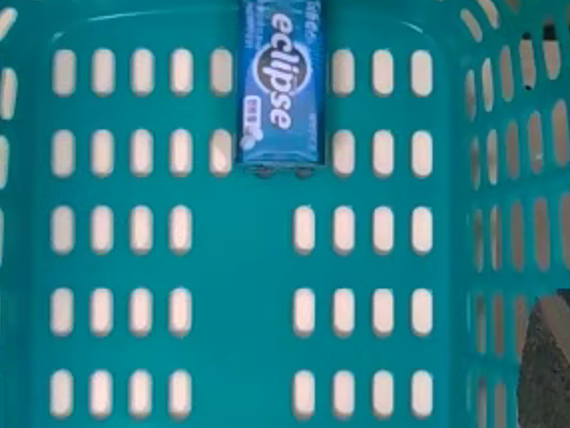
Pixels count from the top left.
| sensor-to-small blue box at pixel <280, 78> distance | 0.338 meters |
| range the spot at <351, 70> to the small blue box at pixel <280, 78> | 0.041 meters |
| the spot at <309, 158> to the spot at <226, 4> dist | 0.085 meters |
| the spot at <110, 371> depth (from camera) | 0.354 meters |
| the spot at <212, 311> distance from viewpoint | 0.355 meters |
